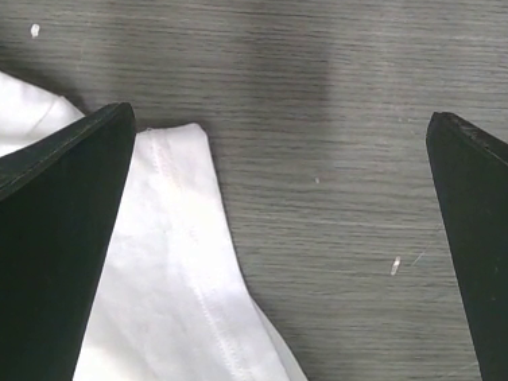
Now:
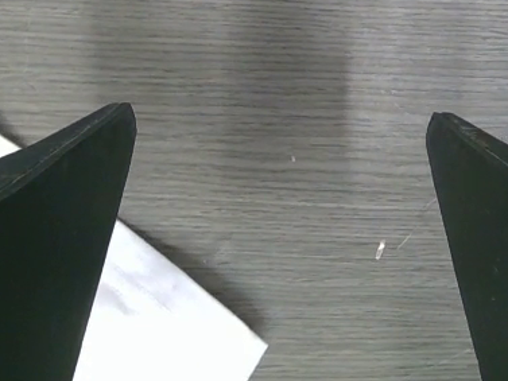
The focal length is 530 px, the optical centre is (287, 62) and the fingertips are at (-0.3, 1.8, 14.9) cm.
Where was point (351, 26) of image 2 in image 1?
[372, 60]
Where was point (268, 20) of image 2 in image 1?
[297, 54]
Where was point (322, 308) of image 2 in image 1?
[341, 320]
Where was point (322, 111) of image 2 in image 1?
[345, 136]
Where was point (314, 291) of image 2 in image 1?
[334, 303]
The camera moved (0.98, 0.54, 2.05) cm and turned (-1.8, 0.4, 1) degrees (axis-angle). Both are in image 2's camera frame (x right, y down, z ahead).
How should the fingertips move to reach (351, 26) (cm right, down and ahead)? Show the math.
Same point in image 1: (372, 60)
Lens distortion: small
With the camera's turn undone = (372, 60) rotated by (1.8, -0.4, -1) degrees = (368, 42)
Disparity in x = 368 - 351 = 17 px
Pixels from centre = 368 - 287 = 81 px
Depth = (focal length * move right - pixels from centre * move ahead) / disparity = (530 * 0.98 - 81 * 2.05) / 17 = (519.4 - 166.05) / 17 = 353.35 / 17 = 20.8 cm
Right of the camera = (x - centre x) * depth / focal length = (351 - 287) * 20.8 / 530 = 2.5 cm
Down from the camera = (y - centre y) * depth / focal length = (26 - 62) * 20.8 / 530 = -1.4 cm
Offset = (right, down, depth) - fingertips = (2.5, -1.4, 20.8) - (-0.3, 1.8, 14.9) = (2.8, -3.2, 5.9) cm
Is that point where the fingertips would close? no
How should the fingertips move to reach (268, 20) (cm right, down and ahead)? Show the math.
Same point in image 1: (297, 54)
Lens distortion: small
With the camera's turn undone = (297, 54) rotated by (1.8, -0.4, -1) degrees = (293, 37)
Disparity in x = 293 - 268 = 25 px
Pixels from centre = 293 - 287 = 6 px
Depth = (focal length * move right - pixels from centre * move ahead) / disparity = (530 * 0.98 - 6 * 2.05) / 25 = (519.4 - 12.3) / 25 = 507.1 / 25 = 20.3 cm
Right of the camera = (x - centre x) * depth / focal length = (268 - 287) * 20.3 / 530 = -0.7 cm
Down from the camera = (y - centre y) * depth / focal length = (20 - 62) * 20.3 / 530 = -1.6 cm
Offset = (right, down, depth) - fingertips = (-0.7, -1.6, 20.3) - (-0.3, 1.8, 14.9) = (-0.4, -3.4, 5.4) cm
Is that point where the fingertips would close? no
